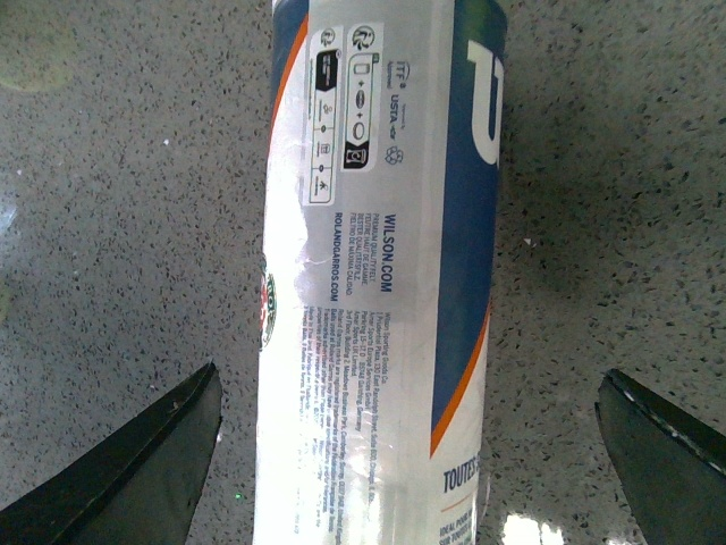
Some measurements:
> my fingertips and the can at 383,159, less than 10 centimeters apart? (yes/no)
yes
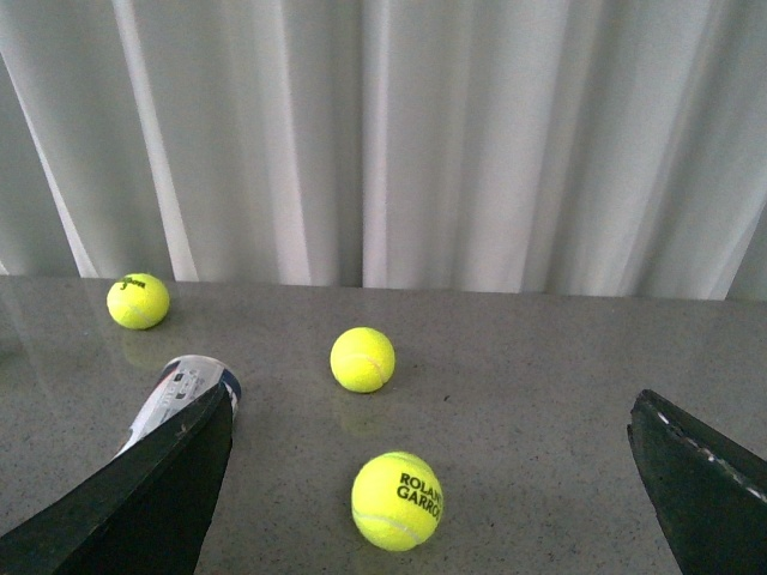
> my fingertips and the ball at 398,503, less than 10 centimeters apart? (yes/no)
no
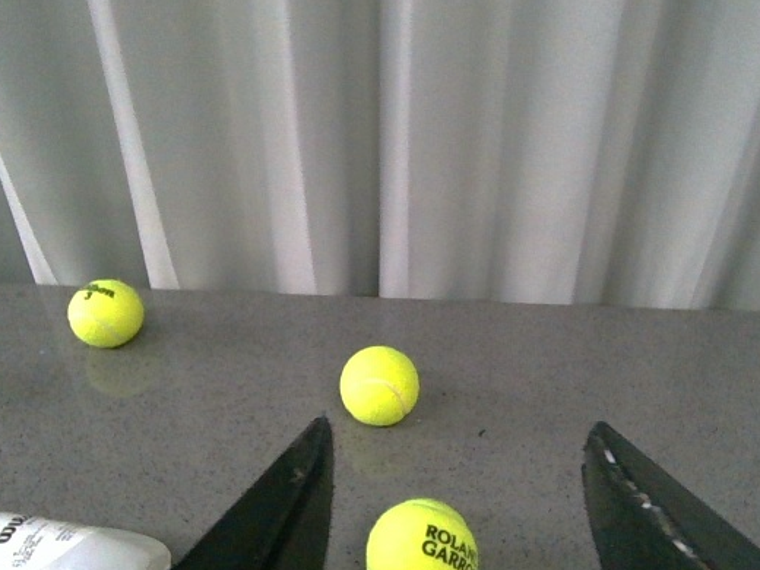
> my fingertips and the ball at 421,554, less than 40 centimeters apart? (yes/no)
yes
